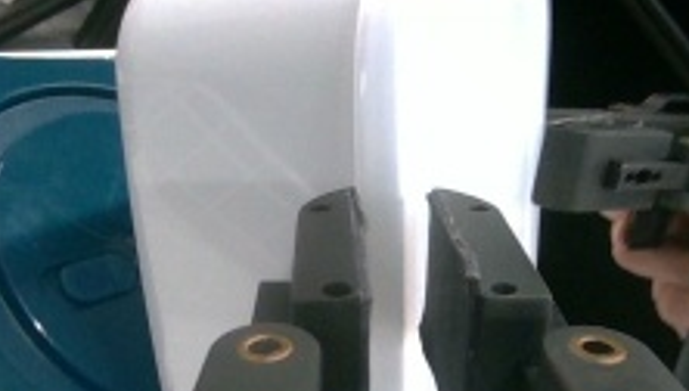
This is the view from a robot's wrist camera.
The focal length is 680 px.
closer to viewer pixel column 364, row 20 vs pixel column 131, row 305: Pixel column 364, row 20.
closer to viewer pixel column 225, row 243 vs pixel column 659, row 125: Pixel column 225, row 243.
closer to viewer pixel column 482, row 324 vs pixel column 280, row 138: Pixel column 482, row 324.
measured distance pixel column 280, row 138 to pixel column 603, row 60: 1.236 metres.
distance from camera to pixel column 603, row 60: 1.249 metres.
